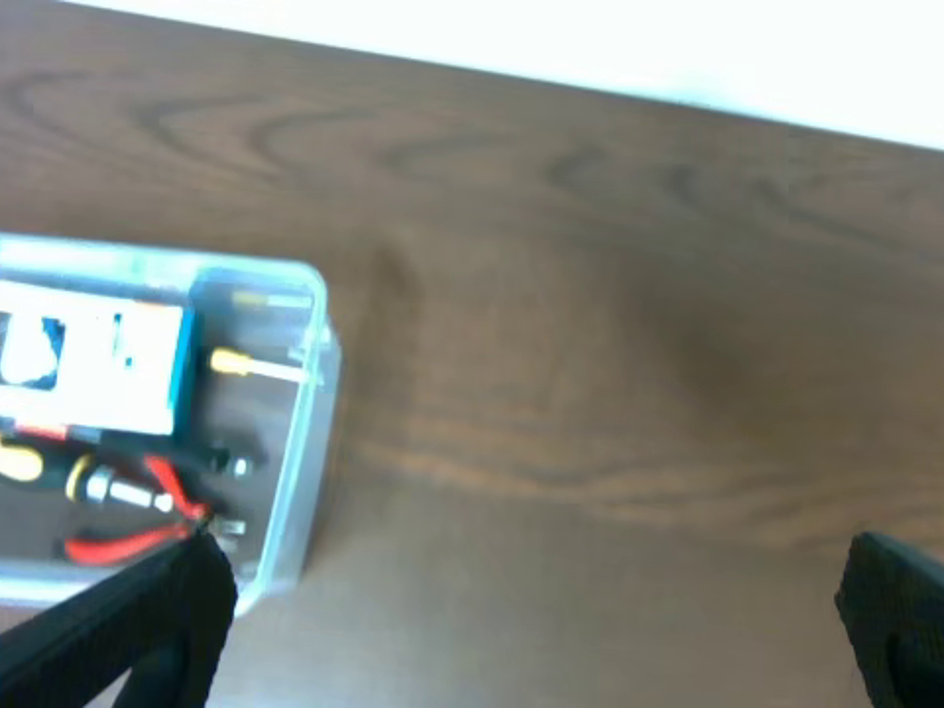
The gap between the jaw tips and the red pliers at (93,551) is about 40.1 cm.
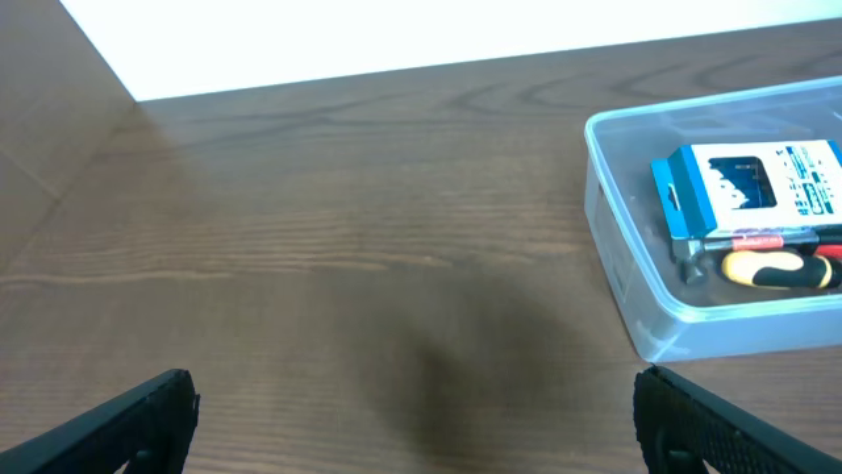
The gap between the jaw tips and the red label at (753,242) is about 34.8 cm.
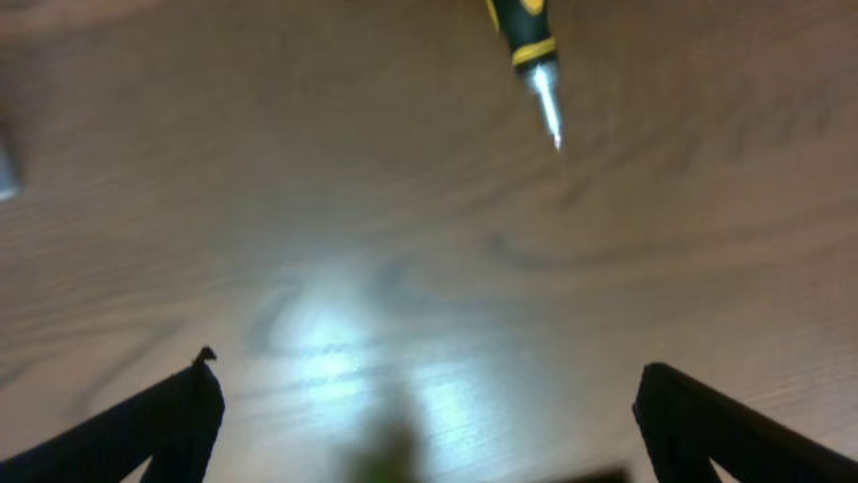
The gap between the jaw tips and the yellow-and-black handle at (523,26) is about 20.3 cm.
